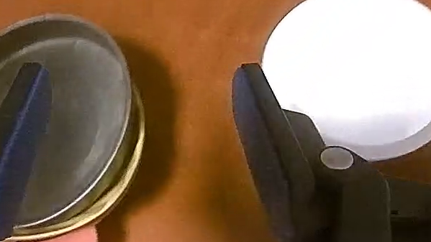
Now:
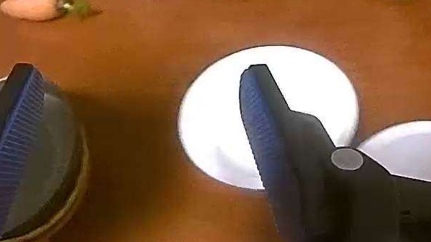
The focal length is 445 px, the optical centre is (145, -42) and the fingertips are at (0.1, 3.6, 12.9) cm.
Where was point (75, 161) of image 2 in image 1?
[131, 126]
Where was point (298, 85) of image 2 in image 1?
[399, 34]
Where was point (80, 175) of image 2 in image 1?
[136, 143]
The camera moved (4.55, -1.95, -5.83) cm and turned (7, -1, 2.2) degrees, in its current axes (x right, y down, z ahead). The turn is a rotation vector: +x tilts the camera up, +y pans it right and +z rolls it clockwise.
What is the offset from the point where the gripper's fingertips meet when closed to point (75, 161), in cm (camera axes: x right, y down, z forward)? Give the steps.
In image 1: (131, 126)
Lens distortion: too large to triangulate
Estimated depth: about 25.8 cm
Right of the camera: about -4.5 cm
Down from the camera: about 12.9 cm
Offset = (right, down, depth) - fingertips = (-4.5, 12.9, 25.8) - (0.1, 3.6, 12.9) = (-4.6, 9.3, 12.9) cm
Between the fingers? no
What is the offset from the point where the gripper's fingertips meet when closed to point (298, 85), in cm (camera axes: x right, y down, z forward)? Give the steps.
In image 1: (399, 34)
Lens distortion: too large to triangulate
Estimated depth: about 27.6 cm
Right of the camera: about 10.2 cm
Down from the camera: about 8.5 cm
Offset = (right, down, depth) - fingertips = (10.2, 8.5, 27.6) - (0.1, 3.6, 12.9) = (10.1, 4.9, 14.7) cm
Between the fingers? no
